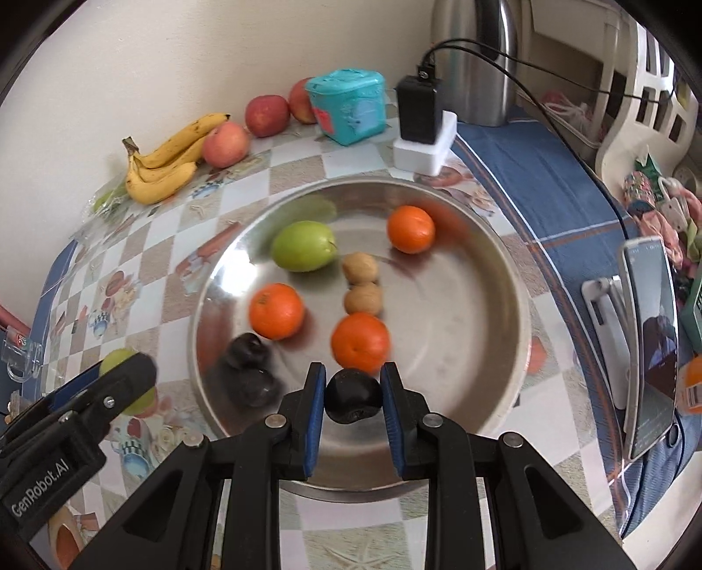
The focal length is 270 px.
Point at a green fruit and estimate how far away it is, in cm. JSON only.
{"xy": [306, 246], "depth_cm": 19.0}
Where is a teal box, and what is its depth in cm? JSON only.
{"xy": [347, 99], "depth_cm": 23.7}
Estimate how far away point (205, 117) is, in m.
0.308
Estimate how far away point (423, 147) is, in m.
0.230
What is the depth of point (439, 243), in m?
0.199
